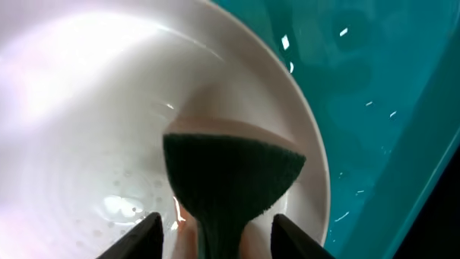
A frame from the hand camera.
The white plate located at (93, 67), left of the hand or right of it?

left

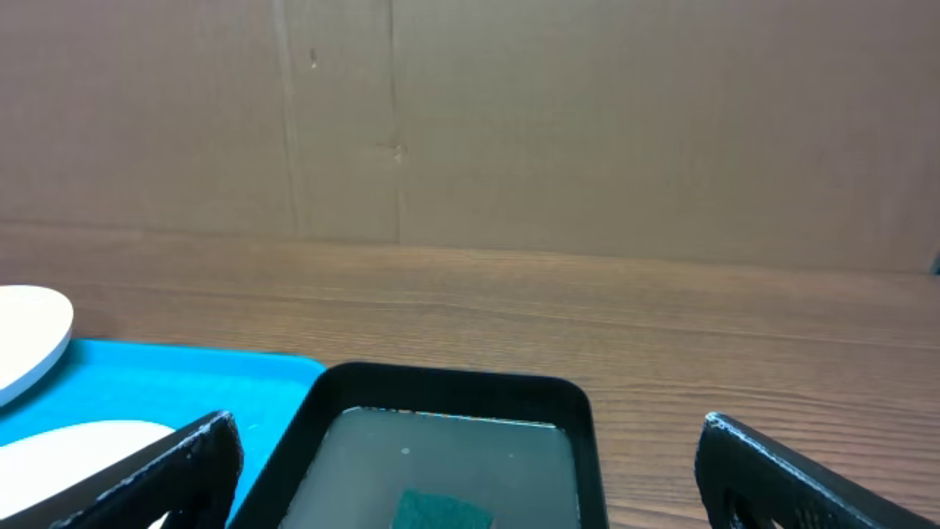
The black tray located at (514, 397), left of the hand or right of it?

right

